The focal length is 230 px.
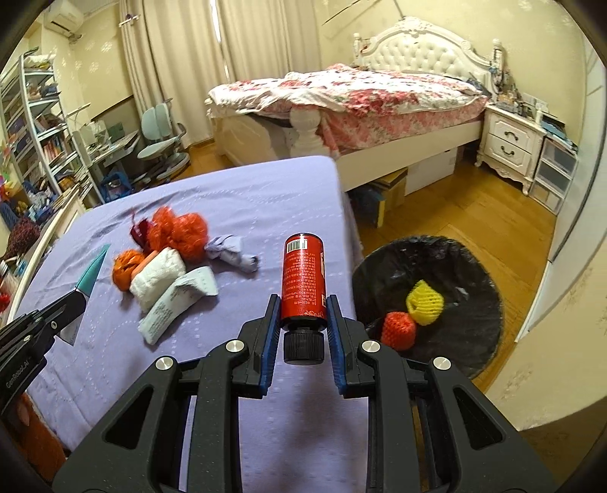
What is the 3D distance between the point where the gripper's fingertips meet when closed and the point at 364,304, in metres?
0.28

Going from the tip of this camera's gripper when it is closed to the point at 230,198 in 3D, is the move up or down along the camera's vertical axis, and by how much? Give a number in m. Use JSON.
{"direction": "up", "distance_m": 0.105}

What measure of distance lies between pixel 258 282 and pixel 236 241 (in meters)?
0.05

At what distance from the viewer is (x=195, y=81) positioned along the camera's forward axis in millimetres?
2003

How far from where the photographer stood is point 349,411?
0.12 m

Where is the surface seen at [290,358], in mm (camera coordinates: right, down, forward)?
(-6, 52, 98)

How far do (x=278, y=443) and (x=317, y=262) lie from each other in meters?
0.12

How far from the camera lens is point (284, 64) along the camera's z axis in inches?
93.96

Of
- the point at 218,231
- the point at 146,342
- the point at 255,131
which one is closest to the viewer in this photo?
the point at 146,342

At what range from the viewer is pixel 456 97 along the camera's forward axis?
3.111 feet

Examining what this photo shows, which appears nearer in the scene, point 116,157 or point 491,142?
point 491,142

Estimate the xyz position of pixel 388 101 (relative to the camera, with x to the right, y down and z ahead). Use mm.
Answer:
(320, -549, 733)

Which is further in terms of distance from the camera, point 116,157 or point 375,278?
point 116,157

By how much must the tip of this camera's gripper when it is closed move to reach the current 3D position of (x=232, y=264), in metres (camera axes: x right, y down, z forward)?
(-0.071, -0.018, 0.092)

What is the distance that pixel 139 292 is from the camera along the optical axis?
180 millimetres

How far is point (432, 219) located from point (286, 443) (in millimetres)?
1229

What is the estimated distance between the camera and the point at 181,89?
1.97 meters

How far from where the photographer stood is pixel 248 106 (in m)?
0.91

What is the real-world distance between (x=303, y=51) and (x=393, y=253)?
329.5cm

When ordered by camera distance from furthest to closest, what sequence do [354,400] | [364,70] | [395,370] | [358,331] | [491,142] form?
1. [364,70]
2. [491,142]
3. [354,400]
4. [358,331]
5. [395,370]

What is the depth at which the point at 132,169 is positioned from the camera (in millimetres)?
2114

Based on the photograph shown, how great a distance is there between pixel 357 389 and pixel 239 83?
2195mm

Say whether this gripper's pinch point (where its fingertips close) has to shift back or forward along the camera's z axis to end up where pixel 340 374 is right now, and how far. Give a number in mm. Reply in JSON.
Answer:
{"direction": "back", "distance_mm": 61}

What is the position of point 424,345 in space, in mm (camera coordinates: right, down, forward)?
(201, 168, 330)

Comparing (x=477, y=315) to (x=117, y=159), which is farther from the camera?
(x=117, y=159)

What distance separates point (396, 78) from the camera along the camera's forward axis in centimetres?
134.5

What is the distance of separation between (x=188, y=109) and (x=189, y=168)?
33.82 inches
